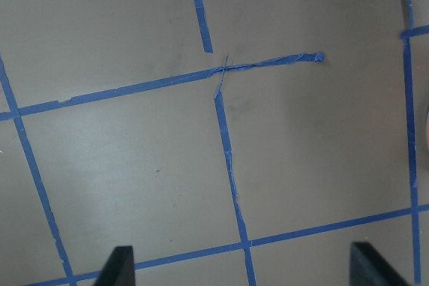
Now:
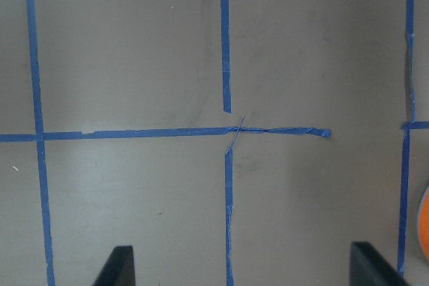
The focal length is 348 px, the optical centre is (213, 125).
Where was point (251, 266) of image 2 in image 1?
[260, 207]
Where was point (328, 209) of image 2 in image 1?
[332, 137]
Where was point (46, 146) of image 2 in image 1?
[25, 122]
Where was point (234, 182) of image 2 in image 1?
[229, 125]
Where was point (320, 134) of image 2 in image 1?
[313, 59]
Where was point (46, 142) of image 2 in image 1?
[23, 117]
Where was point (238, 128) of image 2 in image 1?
[224, 68]
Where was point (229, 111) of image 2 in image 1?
[210, 51]
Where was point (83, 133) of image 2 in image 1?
[60, 101]
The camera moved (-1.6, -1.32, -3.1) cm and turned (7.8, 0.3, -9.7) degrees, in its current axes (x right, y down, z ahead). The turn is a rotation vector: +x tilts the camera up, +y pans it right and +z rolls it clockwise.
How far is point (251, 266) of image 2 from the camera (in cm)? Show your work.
Match in image 1: (260, 207)
Lens distortion: small
Corrected for the turn = (260, 207) rotated by (-7.8, -0.3, 9.7) degrees = (241, 266)
Disparity in x = 241 − 251 = -10 px
Pixels from centre = 241 − 213 = 28 px
Depth = (focal length × move right − pixels from centre × move ahead) ÷ disparity = (348 × (-1.6) − 28 × (-3.1)) ÷ (-10) = (-556.8 − (-86.8)) ÷ (-10) = -470 ÷ (-10) = 47.0 cm
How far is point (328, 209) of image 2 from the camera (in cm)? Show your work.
Match in image 1: (332, 137)
Lens distortion: small
Corrected for the turn = (332, 137) rotated by (-7.8, -0.3, 9.7) degrees = (324, 205)
Disparity in x = 324 − 328 = -4 px, too small to triangulate
Estimated depth ≈ 46.7 cm
